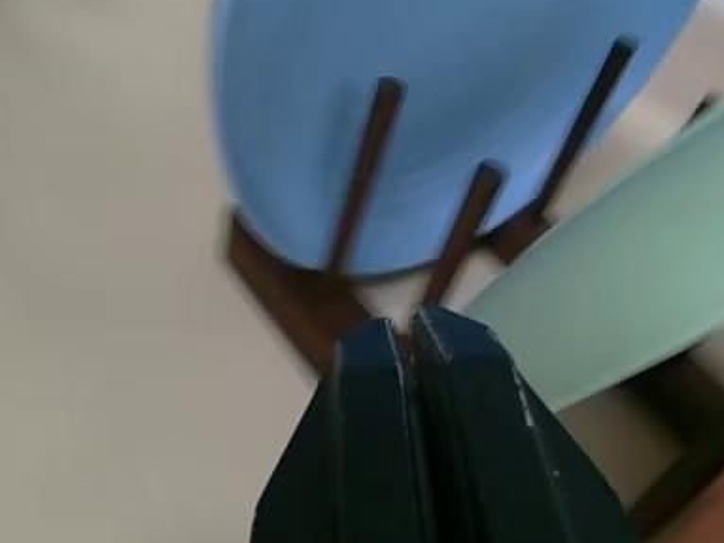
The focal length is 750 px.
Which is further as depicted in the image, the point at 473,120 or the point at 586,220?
the point at 473,120

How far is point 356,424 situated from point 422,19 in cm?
17.3

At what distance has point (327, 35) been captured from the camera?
0.196 m

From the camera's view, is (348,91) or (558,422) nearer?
(558,422)

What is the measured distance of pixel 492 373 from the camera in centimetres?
7.4

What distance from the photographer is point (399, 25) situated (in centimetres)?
21.4

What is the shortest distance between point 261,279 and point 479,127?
0.095 m

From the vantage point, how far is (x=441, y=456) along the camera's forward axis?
69 millimetres

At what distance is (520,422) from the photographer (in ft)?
0.225

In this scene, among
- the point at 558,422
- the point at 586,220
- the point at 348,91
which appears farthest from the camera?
the point at 348,91

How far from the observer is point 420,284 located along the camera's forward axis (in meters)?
0.251

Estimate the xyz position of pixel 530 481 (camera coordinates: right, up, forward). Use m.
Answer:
(0.014, -0.018, 0.063)

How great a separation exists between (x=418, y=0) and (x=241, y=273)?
3.82 inches

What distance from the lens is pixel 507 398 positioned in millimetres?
71

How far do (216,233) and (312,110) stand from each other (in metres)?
0.061

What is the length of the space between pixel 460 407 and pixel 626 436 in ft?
0.563

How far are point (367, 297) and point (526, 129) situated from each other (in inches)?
3.54

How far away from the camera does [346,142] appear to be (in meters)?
0.227

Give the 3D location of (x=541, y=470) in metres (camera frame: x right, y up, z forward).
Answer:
(0.016, -0.017, 0.065)

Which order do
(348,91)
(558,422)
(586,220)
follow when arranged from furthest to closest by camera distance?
1. (348,91)
2. (586,220)
3. (558,422)

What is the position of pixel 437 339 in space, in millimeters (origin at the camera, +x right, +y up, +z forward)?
(8, -8, 81)

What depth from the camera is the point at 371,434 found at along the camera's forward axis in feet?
0.226

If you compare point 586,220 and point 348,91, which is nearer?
point 586,220
